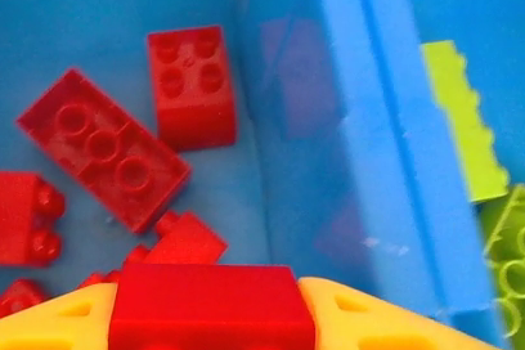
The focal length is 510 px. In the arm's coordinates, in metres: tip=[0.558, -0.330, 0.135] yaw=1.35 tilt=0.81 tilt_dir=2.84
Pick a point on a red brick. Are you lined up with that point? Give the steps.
Red brick: pixel (210, 305)
Spot straight below the gripper: (208, 308)
Error right in the picture ~ -0.001 m
Error up in the picture ~ 0.001 m
Picture right, in the arm's axes = (cos(yaw), sin(yaw)) = (cos(1.35), sin(1.35)) = (0.219, 0.976)
Picture up, in the arm's axes = (-sin(yaw), cos(yaw)) = (-0.976, 0.219)
Move = error right * picture right + error up * picture up = -0.001 * (0.219, 0.976) + 0.001 * (-0.976, 0.219) = (-0.001, -0.001) m
Goal = tip + move = (0.558, -0.330) + (-0.001, -0.001) = (0.557, -0.331) m
Length of the move = sqrt((-0.001)**2 + (-0.001)**2) = 0.001 m
Lined up (within 0.02 m)? 0.001 < 0.02, so yes
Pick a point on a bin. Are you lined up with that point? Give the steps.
Bin: pixel (339, 4)
Spot straight below the gripper: (208, 308)
Error right in the picture ~ 0.030 m
Error up in the picture ~ 0.065 m
Picture right, in the arm's axes = (cos(yaw), sin(yaw)) = (cos(1.35), sin(1.35)) = (0.219, 0.976)
Picture up, in the arm's axes = (-sin(yaw), cos(yaw)) = (-0.976, 0.219)
Move = error right * picture right + error up * picture up = 0.030 * (0.219, 0.976) + 0.065 * (-0.976, 0.219) = (-0.057, 0.044) m
Goal = tip + move = (0.558, -0.330) + (-0.057, 0.044) = (0.501, -0.286) m
Length of the move = sqrt((-0.057)**2 + 0.044**2) = 0.072 m
Lined up (within 0.02 m)? 0.072 >= 0.02, so no
